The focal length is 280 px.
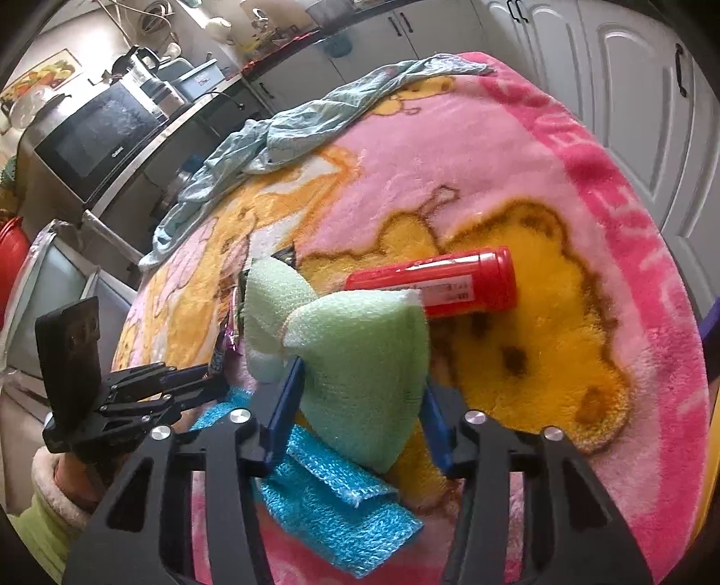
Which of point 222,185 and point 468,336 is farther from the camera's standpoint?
point 222,185

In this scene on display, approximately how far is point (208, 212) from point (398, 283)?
0.431 meters

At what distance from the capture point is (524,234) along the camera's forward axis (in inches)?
5.56

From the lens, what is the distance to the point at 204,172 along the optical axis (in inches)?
19.61

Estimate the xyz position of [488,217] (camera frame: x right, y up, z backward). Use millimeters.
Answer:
(84, 51, -158)

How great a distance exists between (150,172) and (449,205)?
1.286m

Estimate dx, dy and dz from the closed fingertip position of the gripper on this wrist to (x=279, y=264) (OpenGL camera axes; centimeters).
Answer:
(-4.7, 5.5, -2.7)

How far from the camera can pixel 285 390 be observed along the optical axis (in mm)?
93

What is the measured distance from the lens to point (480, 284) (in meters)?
0.116

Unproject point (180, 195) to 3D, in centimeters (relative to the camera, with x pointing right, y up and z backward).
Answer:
(-38.7, 22.0, -48.2)

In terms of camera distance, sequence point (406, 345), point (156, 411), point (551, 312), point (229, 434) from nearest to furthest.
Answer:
point (229, 434) < point (406, 345) < point (551, 312) < point (156, 411)

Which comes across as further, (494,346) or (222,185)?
(222,185)

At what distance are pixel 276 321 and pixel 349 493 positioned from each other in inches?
3.54

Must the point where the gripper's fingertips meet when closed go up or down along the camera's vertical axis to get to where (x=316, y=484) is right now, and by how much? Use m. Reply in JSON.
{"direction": "down", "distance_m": 0.039}

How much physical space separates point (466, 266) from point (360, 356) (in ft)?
0.214

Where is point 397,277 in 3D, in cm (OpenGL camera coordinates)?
(2.0, 0.9, -13.7)

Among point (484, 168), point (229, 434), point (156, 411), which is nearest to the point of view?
point (229, 434)

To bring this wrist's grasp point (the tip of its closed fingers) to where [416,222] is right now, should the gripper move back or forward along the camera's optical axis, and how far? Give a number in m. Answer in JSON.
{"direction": "forward", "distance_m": 0.056}

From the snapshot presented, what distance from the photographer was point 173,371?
199mm

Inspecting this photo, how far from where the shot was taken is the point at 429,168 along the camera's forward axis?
0.207 meters

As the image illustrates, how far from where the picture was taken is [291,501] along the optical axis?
9.4cm

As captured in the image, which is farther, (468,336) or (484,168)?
(484,168)

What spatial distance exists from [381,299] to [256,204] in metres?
0.298

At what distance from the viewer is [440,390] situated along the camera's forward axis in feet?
0.301

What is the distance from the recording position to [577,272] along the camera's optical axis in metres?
0.114

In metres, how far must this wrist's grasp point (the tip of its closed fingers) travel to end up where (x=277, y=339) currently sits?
0.044

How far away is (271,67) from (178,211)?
1.166 metres
